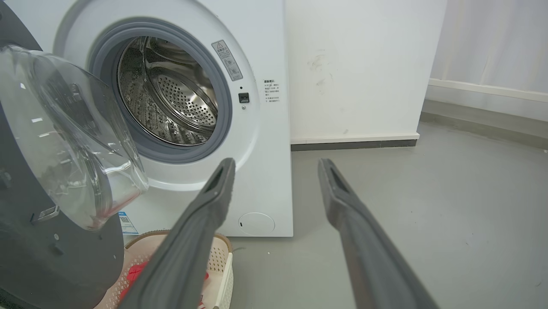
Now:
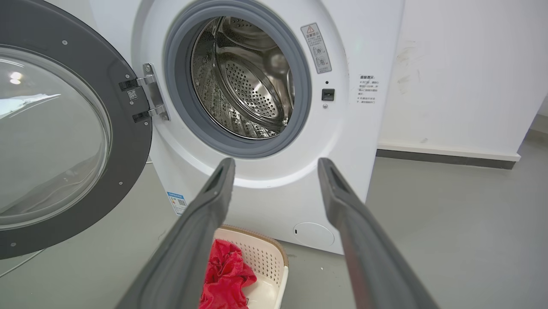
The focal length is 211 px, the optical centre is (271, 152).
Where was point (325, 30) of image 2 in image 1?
[231, 45]
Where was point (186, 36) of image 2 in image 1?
[109, 55]
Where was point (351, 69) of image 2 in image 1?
[256, 75]
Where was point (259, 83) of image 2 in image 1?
[194, 94]
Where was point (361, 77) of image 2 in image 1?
[265, 81]
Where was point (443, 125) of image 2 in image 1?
[358, 117]
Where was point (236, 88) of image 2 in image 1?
[172, 100]
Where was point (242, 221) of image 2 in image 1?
hidden
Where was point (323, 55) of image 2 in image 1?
[234, 65]
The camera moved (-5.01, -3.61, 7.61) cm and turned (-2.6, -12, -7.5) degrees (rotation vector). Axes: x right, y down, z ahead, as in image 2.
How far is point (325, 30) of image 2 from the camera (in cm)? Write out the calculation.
Same point in image 1: (231, 45)
Lens distortion: small
Corrected for the turn = (231, 45) rotated by (2.6, 12, 7.5) degrees = (290, 32)
Disparity in x = 290 - 325 = -35 px
Pixels from centre = 290 - 271 = 19 px
Depth = (focal length × move right - pixels from centre × move ahead) / disparity = (211 × (-5.01) - 19 × 7.61) / (-35) = (-1057.11 - 144.59) / (-35) = -1201.7 / (-35) = 34.3 cm
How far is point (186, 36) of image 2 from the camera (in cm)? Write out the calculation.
Same point in image 1: (109, 55)
Lens distortion: small
Corrected for the turn = (109, 55) rotated by (2.6, 12, 7.5) degrees = (180, 40)
Disparity in x = 180 - 186 = -6 px, too small to triangulate
Estimated depth ≈ 43.6 cm
